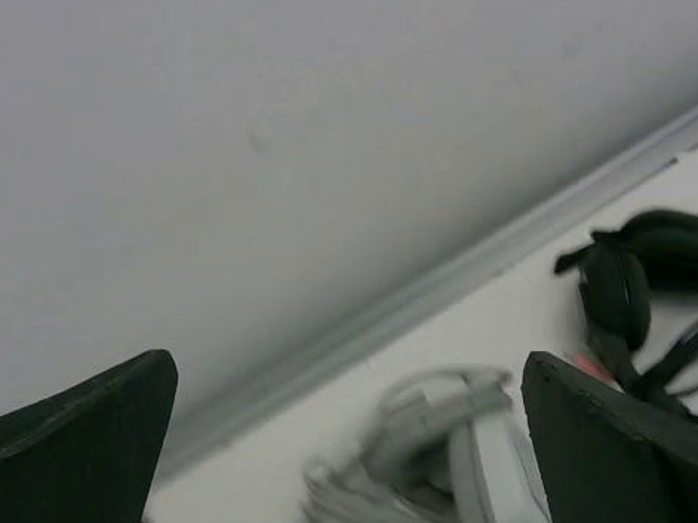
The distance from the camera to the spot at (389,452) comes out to 388 mm.
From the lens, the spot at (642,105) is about 579 mm away.
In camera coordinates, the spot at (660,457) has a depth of 76 mm.
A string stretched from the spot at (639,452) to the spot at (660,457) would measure 6 mm.
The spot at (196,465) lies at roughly 539 mm from the camera.
